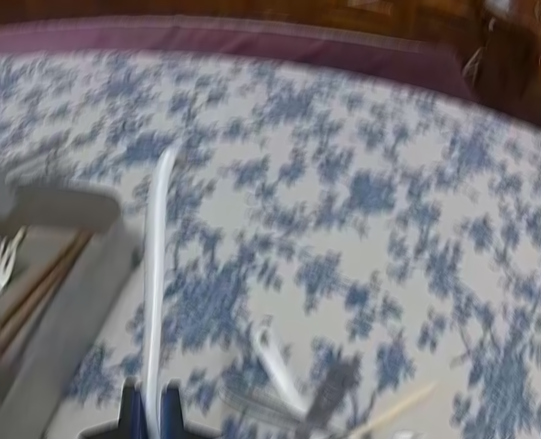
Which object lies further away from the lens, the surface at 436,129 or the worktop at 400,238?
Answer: surface at 436,129
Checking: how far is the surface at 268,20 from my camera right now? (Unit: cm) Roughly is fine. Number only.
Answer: 117
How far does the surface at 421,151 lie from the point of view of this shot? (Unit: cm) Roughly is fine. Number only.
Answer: 48
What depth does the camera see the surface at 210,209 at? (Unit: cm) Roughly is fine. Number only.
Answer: 37
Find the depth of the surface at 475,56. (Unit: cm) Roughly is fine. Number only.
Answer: 98
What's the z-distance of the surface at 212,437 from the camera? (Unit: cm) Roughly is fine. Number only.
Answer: 9
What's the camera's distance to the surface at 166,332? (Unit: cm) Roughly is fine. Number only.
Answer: 28
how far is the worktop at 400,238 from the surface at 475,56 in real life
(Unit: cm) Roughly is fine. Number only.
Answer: 86
